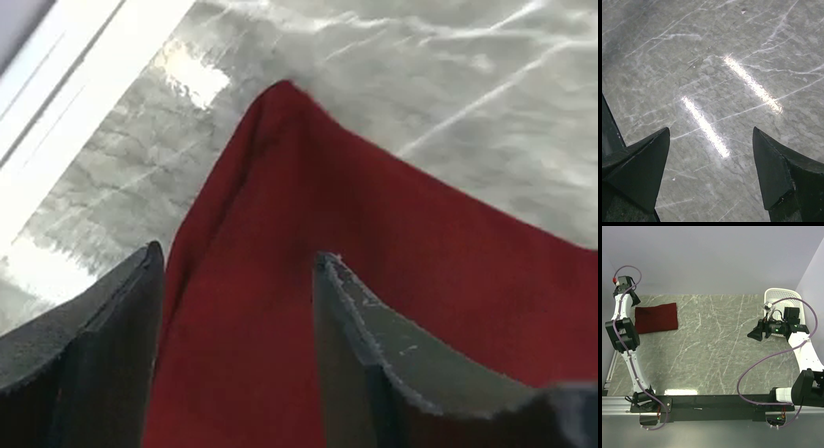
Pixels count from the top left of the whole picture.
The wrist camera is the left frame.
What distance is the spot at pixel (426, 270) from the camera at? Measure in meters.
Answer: Depth: 0.247 meters.
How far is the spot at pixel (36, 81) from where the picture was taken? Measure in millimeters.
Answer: I'd estimate 231 millimeters.
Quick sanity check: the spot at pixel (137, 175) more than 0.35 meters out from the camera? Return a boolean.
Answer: false
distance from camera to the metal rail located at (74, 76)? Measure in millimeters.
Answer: 231 millimeters from the camera.
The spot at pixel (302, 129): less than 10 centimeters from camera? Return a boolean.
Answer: false
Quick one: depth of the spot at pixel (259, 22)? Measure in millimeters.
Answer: Roughly 231 millimeters.
